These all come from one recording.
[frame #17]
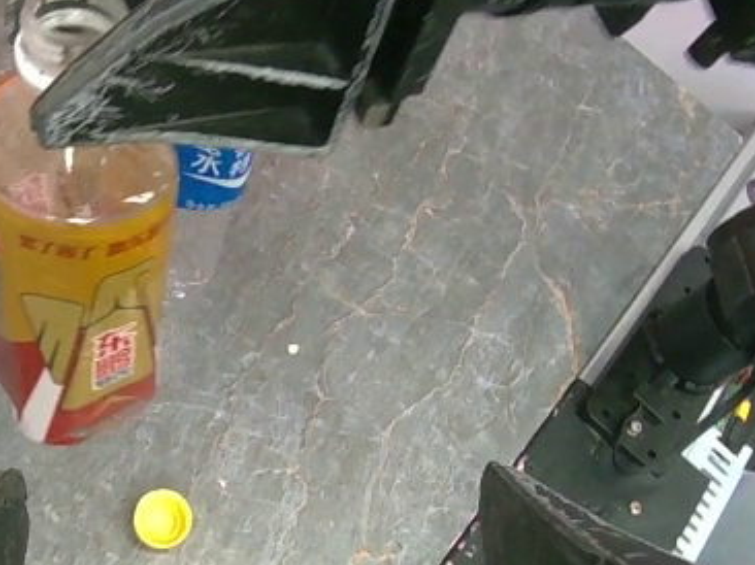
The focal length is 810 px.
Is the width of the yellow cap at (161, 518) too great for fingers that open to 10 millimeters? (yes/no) yes
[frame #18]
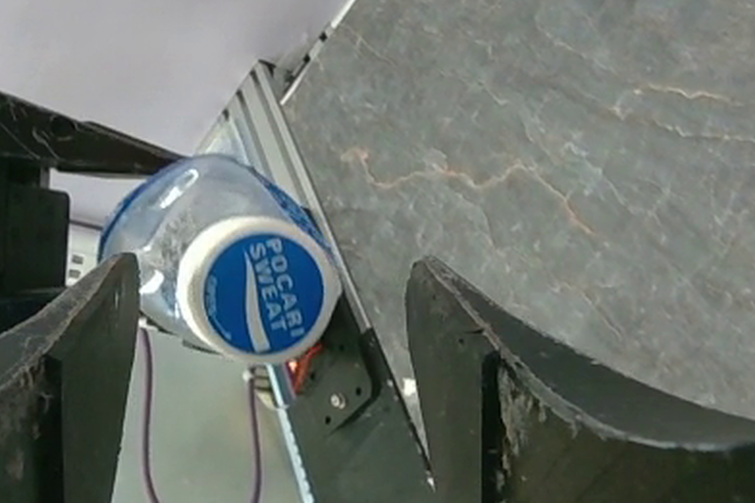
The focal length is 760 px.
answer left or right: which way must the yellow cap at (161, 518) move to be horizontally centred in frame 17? right
